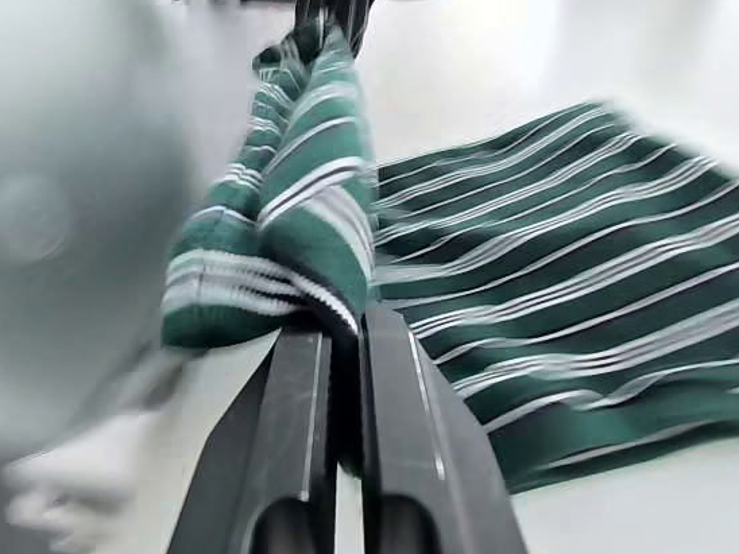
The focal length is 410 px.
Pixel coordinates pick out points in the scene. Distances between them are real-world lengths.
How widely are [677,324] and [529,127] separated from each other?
18.7 cm

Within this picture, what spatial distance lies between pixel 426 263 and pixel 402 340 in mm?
154

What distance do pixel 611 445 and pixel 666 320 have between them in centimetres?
6.8

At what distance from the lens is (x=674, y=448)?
0.146 metres

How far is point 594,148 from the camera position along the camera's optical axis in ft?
0.912

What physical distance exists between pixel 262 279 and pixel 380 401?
3.4 centimetres

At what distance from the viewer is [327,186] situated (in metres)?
0.089

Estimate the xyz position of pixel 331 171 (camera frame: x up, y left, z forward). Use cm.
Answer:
(2.3, 0.9, 9.2)

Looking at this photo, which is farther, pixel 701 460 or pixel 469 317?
pixel 469 317

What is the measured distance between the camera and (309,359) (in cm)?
6.7

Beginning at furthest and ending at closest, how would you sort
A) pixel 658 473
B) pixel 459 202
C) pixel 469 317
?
1. pixel 459 202
2. pixel 469 317
3. pixel 658 473

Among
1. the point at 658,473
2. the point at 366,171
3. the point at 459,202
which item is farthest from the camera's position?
the point at 459,202

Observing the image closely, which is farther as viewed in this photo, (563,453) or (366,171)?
(563,453)

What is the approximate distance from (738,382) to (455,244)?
128 millimetres

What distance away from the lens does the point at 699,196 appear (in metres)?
0.230

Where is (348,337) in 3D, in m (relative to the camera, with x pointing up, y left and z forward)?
(-0.011, 0.004, 0.073)

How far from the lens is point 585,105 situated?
1.046ft

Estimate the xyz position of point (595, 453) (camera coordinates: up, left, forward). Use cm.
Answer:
(-6.2, -7.9, 14.5)

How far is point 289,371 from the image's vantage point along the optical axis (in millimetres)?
65

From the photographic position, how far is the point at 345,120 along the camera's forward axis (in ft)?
0.348

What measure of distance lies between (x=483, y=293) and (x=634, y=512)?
0.102m

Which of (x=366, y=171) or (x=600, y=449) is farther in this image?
(x=600, y=449)

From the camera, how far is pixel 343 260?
80 mm
